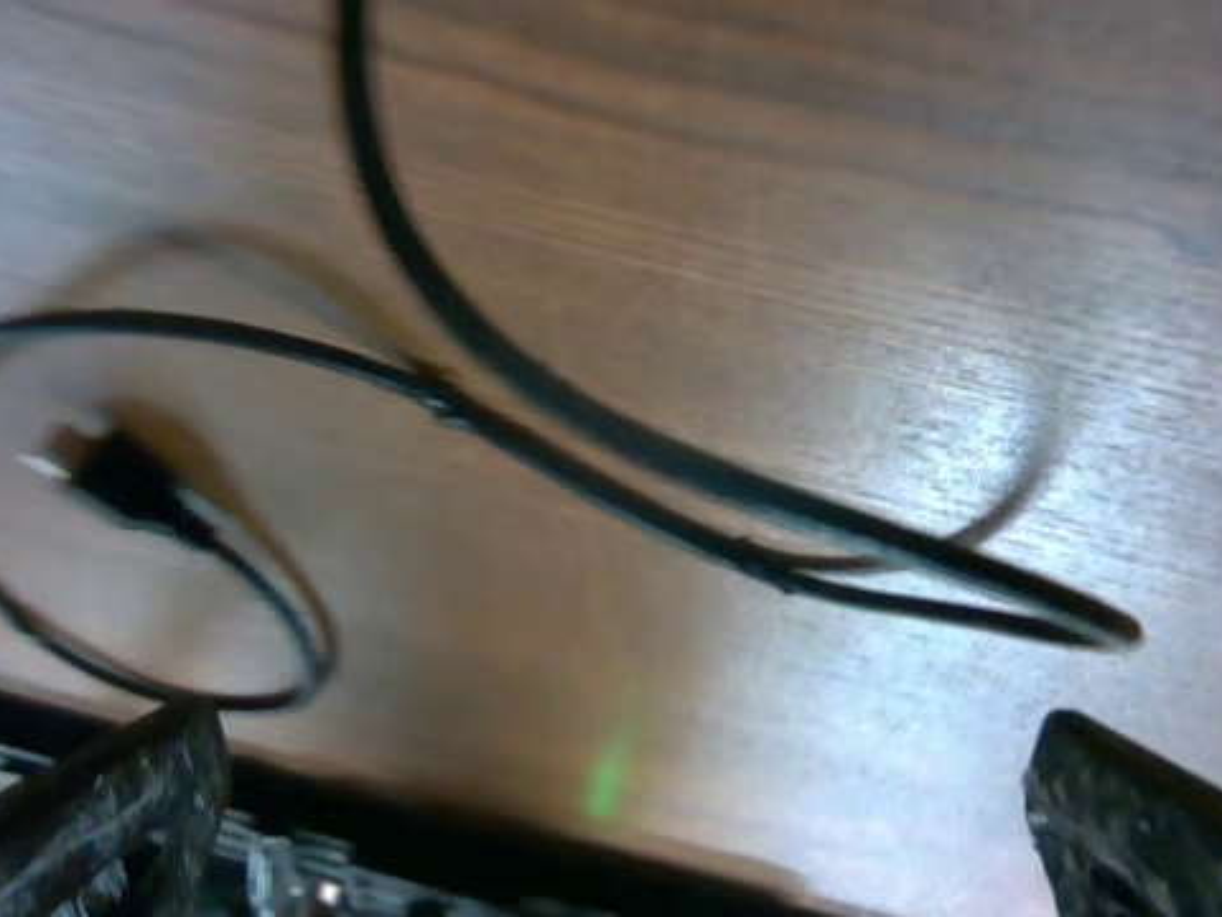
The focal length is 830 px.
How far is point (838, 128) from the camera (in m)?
0.14
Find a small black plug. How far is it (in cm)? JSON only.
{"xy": [108, 467], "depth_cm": 23.5}
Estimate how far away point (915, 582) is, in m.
0.21
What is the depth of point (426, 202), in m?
0.17
